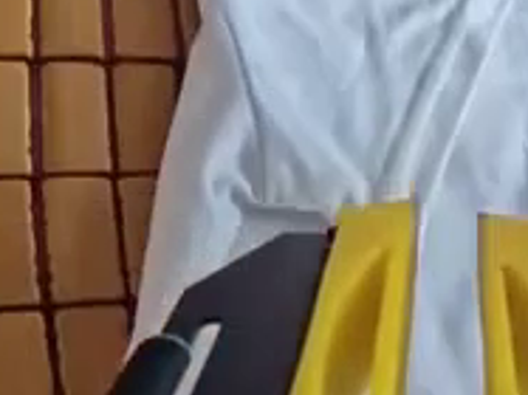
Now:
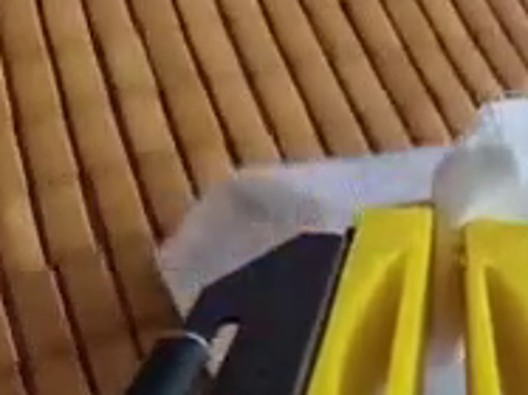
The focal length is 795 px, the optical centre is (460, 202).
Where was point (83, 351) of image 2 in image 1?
[40, 64]
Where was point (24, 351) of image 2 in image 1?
out of view
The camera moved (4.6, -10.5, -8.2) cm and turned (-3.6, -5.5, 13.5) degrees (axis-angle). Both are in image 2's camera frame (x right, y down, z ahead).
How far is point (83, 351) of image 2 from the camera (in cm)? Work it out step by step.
Same point in image 1: (40, 64)
Lens distortion: too large to triangulate
Depth ≈ 35.7 cm
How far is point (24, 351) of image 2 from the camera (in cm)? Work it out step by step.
Same point in image 1: out of view, so can't triangulate
Depth ≈ 34.6 cm
